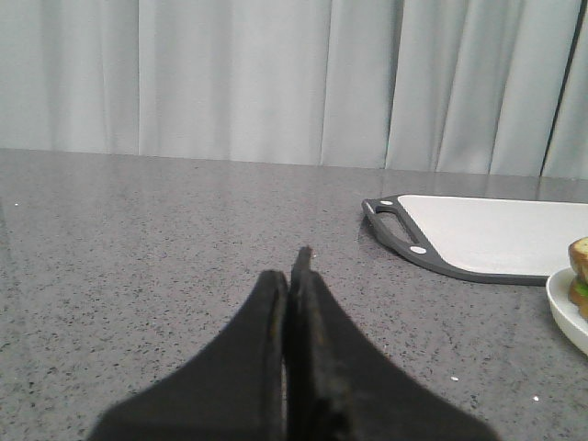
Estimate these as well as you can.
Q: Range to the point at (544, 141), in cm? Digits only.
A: 79
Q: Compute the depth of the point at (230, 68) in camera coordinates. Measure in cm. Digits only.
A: 74
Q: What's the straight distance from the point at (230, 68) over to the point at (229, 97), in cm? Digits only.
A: 5
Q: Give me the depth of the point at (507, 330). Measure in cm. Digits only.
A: 32
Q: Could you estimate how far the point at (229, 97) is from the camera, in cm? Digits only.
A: 75
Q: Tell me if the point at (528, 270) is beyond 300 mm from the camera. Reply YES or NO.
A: YES
